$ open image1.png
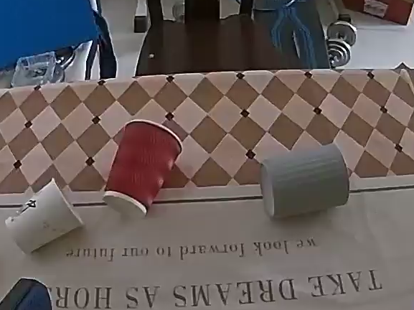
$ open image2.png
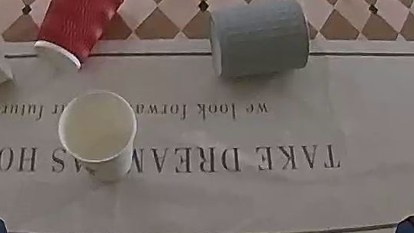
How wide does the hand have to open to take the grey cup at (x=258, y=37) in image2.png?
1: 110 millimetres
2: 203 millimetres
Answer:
1: 110 millimetres
